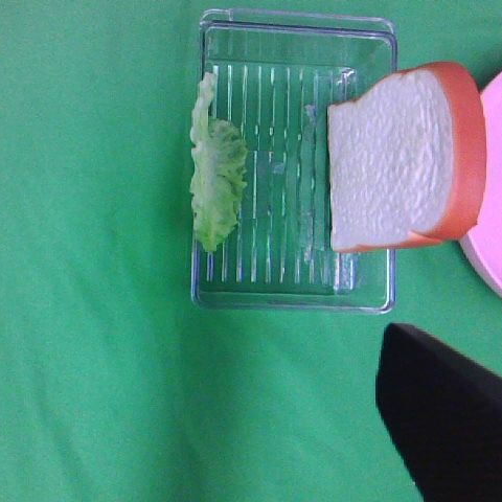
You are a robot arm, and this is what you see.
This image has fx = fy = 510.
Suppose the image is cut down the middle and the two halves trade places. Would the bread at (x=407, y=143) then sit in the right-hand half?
no

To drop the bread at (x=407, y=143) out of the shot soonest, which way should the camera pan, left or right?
left

